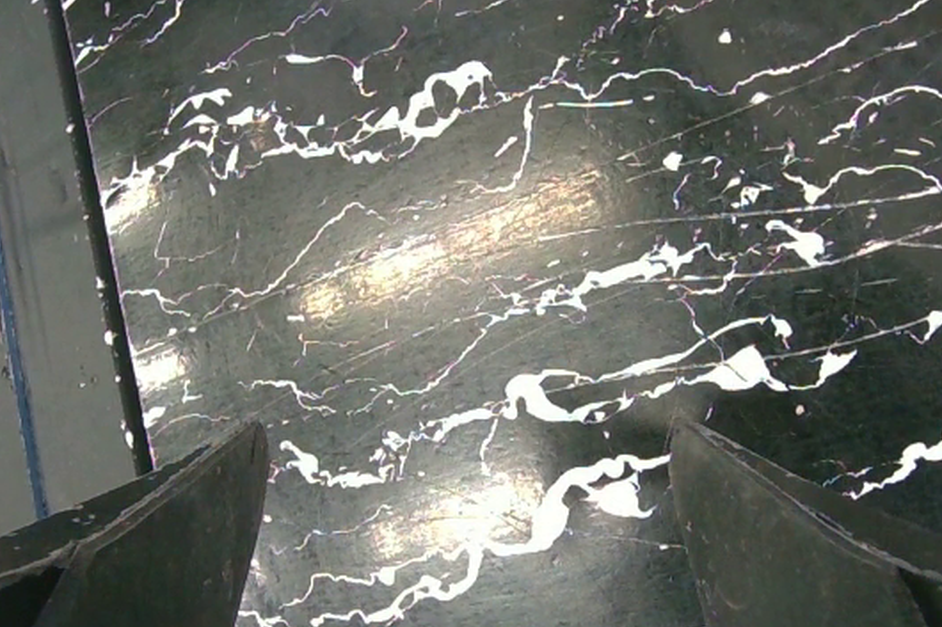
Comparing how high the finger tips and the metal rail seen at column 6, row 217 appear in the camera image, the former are lower.
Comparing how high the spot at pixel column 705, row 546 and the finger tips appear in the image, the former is lower.
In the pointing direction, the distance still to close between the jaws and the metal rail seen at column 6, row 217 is 20.2 centimetres.
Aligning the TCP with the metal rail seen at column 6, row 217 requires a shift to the left.
